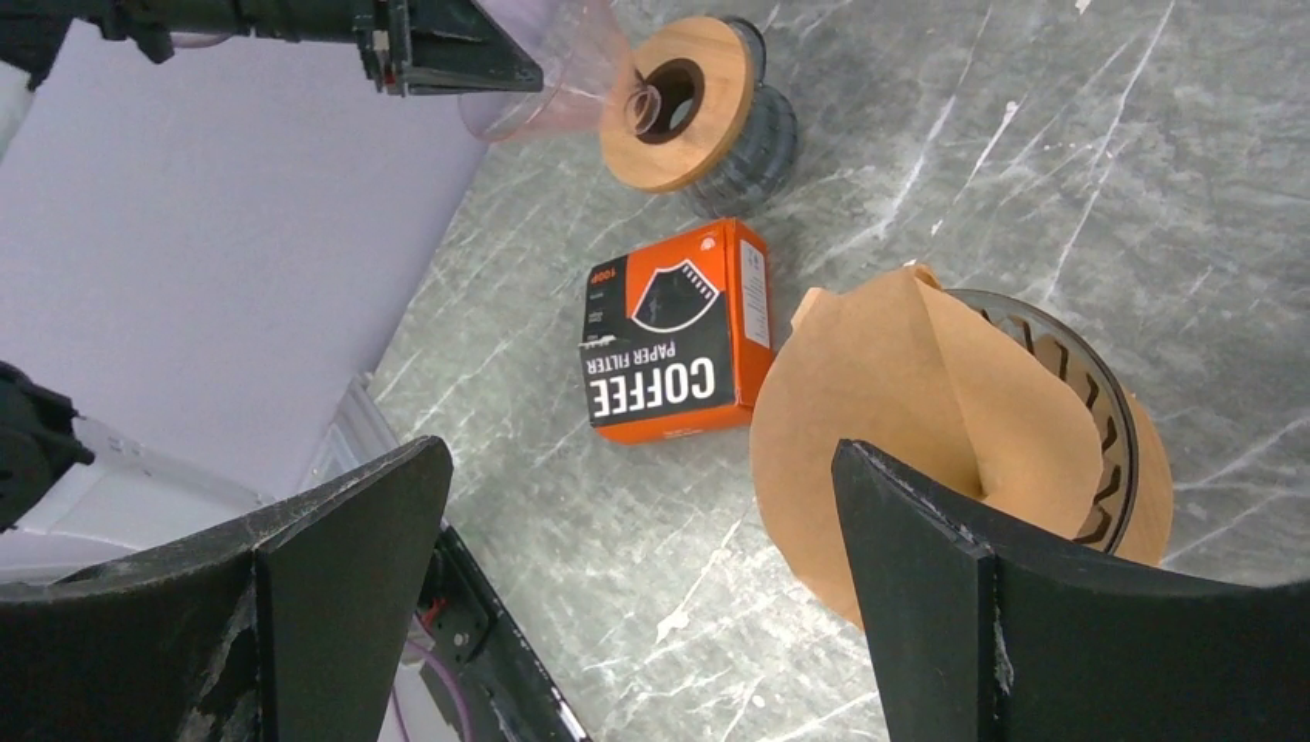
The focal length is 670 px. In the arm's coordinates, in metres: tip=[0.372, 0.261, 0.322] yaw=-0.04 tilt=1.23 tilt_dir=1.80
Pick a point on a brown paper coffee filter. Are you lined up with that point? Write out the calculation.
Brown paper coffee filter: at (898, 374)
Where the gripper would land if lowered vertically: (983, 514)
Offset right in the image ~ 0.019 m (as if seen from straight overhead; perspective puts the point's pixel left of the landing spot)
Offset up in the image ~ 0.040 m
Image right, in the arm's axes = (cos(yaw), sin(yaw)) = (cos(-0.04), sin(-0.04)) = (0.999, -0.040)
Image up, in the arm's axes = (-sin(yaw), cos(yaw)) = (0.040, 0.999)
Move = offset right * image right + offset up * image up = 0.019 * (0.999, -0.040) + 0.040 * (0.040, 0.999) = (0.021, 0.039) m
Target = tip + move = (0.372, 0.261) + (0.021, 0.039) = (0.393, 0.300) m
Length of the move = sqrt(0.021**2 + 0.039**2) = 0.044 m
Lined up (within 0.02 m)? 0.044 >= 0.02, so no
